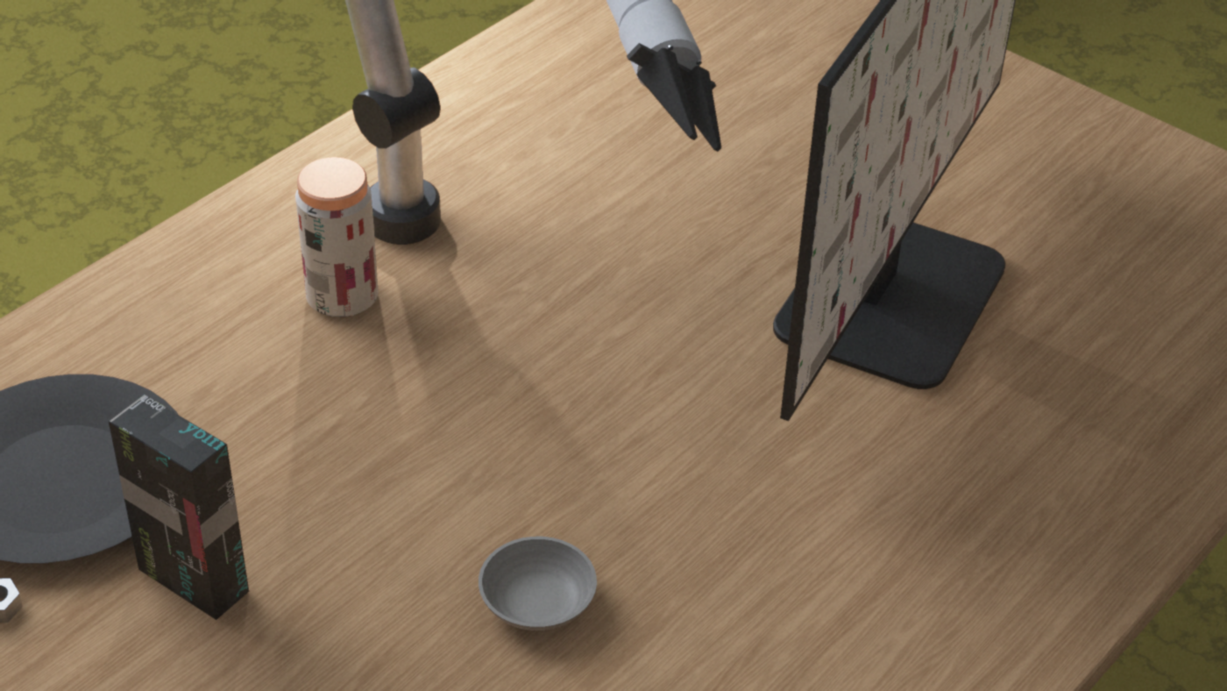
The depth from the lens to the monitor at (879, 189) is six feet.
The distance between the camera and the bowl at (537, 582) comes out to five feet.
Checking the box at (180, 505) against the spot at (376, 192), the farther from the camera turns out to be the spot at (376, 192).
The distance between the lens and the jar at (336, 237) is six feet.
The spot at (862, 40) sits five feet from the camera.
